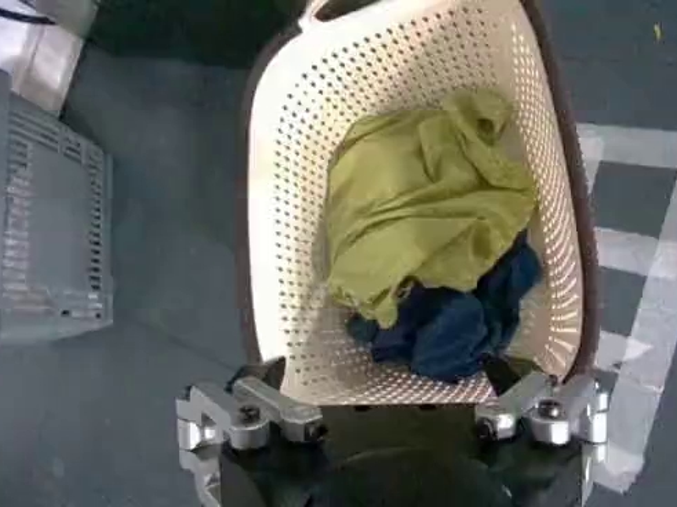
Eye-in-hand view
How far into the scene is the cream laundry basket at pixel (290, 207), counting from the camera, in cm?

49.4 cm

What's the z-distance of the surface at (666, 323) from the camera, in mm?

413 mm

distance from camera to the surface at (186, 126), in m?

0.774 m

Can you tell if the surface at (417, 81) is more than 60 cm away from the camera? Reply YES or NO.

NO

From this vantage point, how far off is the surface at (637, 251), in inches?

17.2 in

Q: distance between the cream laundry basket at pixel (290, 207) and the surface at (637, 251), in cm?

36.0 cm

